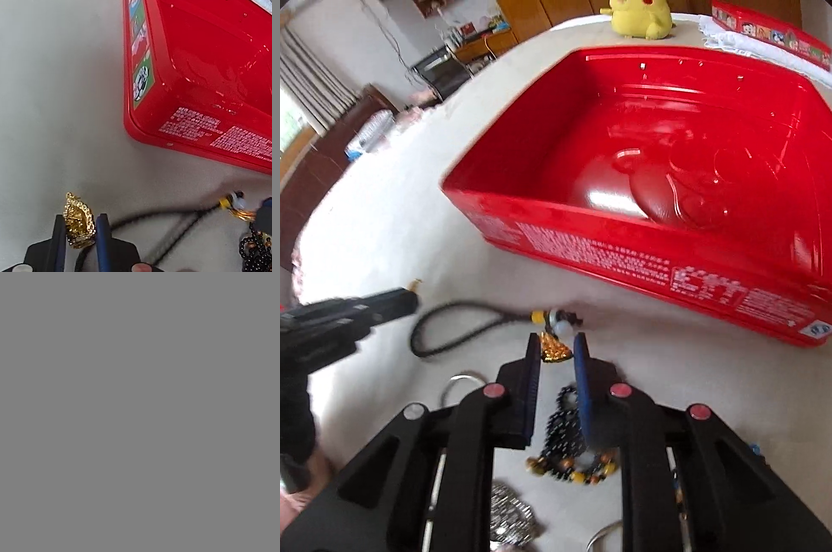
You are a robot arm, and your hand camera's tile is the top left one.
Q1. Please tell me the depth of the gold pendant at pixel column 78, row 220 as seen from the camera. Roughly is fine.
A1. Roughly 12 centimeters

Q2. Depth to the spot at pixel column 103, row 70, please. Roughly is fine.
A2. Roughly 20 centimeters

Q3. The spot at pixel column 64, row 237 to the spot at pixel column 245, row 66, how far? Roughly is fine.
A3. Roughly 32 centimeters

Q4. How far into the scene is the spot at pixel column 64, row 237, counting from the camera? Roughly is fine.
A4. Roughly 10 centimeters

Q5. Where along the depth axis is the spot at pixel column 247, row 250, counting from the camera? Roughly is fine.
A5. Roughly 18 centimeters

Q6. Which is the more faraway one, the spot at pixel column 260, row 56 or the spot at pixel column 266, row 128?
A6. The spot at pixel column 260, row 56

